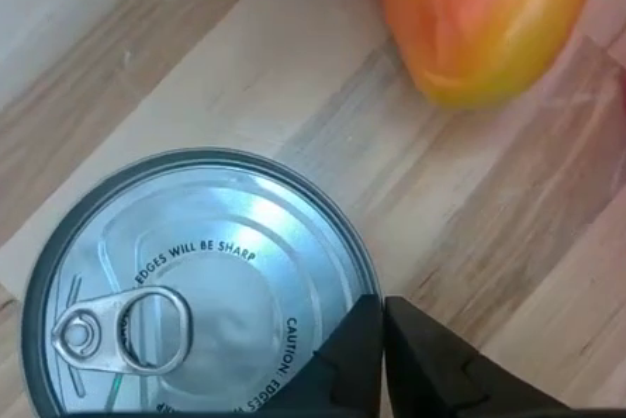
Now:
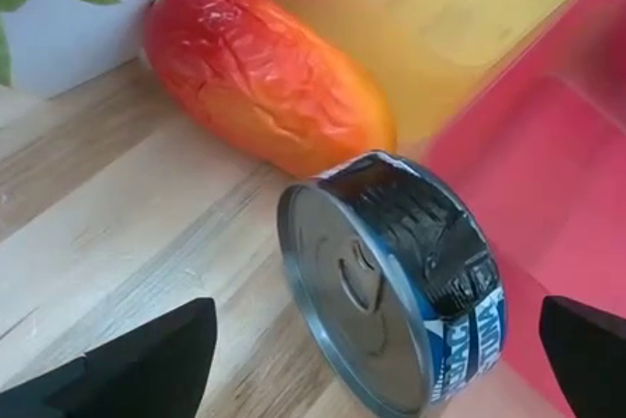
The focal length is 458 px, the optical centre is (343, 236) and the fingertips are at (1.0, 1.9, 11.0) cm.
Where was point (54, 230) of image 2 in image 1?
[187, 93]
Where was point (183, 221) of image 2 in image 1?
[329, 87]
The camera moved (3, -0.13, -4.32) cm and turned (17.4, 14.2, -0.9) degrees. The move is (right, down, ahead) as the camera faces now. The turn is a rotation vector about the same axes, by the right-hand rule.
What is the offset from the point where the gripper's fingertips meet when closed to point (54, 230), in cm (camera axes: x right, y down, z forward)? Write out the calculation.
Match in image 1: (187, 93)
Lens distortion: small
With the camera's turn undone = (187, 93) rotated by (-17.4, -14.2, 0.9) degrees = (59, 225)
Parallax in x = 59 − 54 = 5 px, too small to triangulate
Depth by eye ≈ 17.7 cm
Right of the camera = (x − centre x) × depth / focal length = (54 − 343) × 17.7 / 458 = -11.2 cm
Down from the camera = (y − centre y) × depth / focal length = (230 − 236) × 17.7 / 458 = -0.2 cm
From the fingertips = (right, down, depth) − fingertips = (-11.2, -0.2, 17.7) − (1.0, 1.9, 11.0) = (-12.2, -2.1, 6.7) cm
Would closing now pinch that exact spot? no
